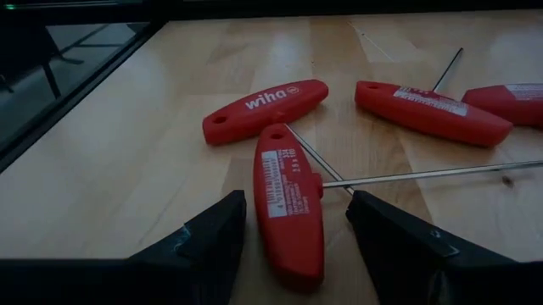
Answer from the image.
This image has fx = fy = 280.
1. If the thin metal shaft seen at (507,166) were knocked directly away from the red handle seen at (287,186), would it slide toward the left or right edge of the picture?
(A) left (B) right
B
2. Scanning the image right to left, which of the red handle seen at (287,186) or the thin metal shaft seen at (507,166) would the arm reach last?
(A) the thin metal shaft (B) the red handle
B
